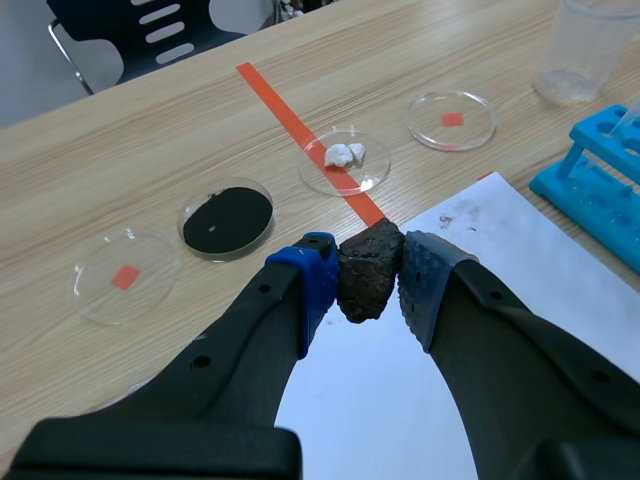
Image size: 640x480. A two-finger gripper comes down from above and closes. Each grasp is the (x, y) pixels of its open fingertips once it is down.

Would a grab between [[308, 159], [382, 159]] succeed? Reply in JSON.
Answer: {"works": true}

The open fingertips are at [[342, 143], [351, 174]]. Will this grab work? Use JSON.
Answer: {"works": true}

